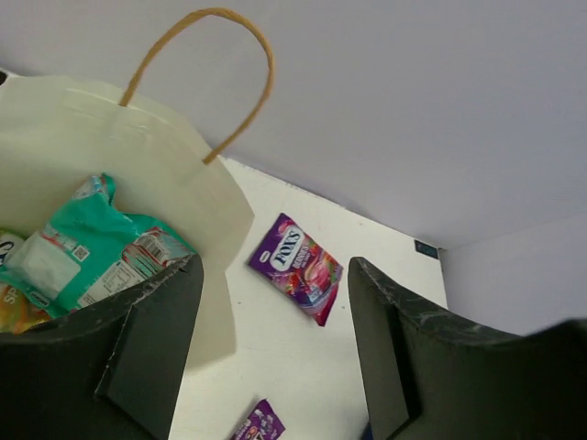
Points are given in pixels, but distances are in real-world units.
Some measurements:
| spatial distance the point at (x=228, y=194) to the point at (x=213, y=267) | 62mm |
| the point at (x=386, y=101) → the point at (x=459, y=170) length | 244mm |
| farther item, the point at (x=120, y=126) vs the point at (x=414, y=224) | The point at (x=414, y=224) |
